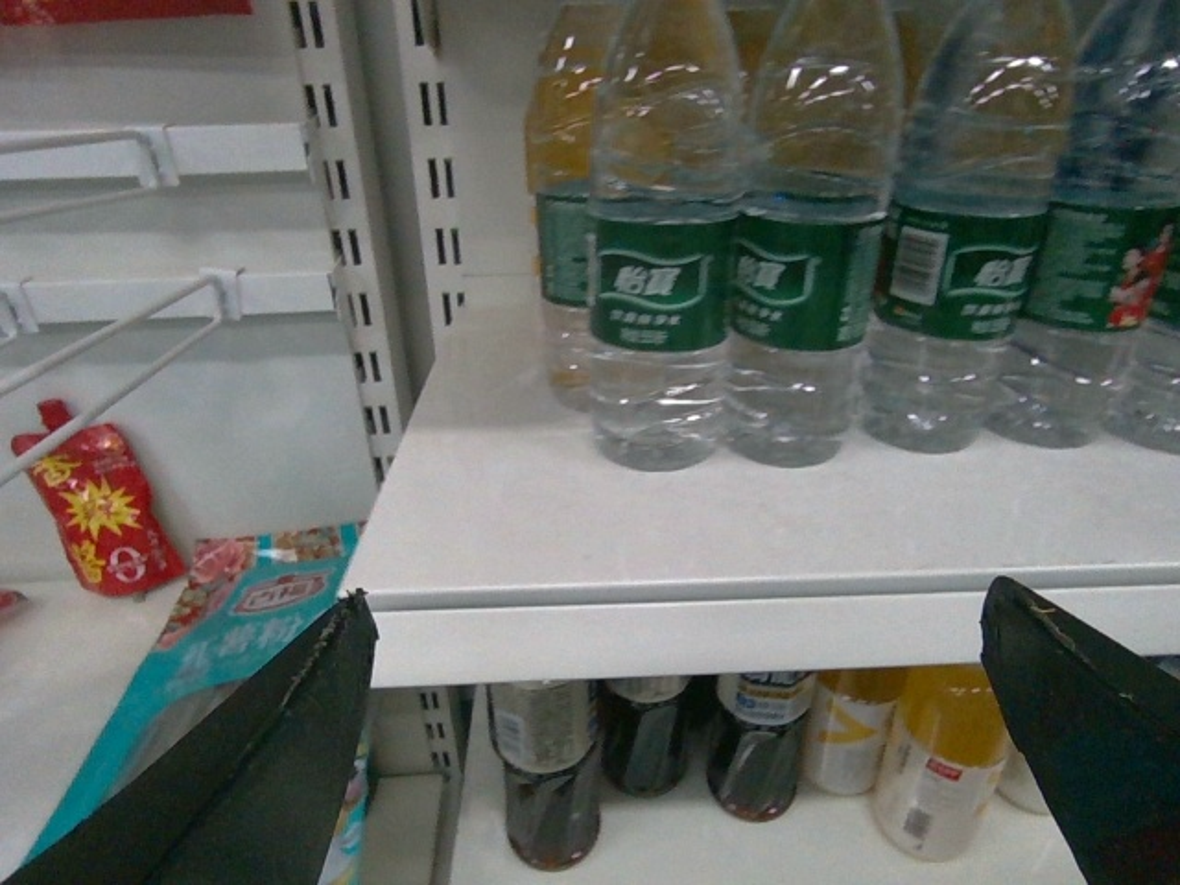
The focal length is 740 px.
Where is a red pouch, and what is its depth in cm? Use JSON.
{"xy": [91, 506], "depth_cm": 61.3}
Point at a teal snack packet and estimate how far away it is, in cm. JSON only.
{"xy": [238, 625], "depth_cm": 55.1}
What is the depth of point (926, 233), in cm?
31.4
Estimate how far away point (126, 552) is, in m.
0.63
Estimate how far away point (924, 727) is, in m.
0.44
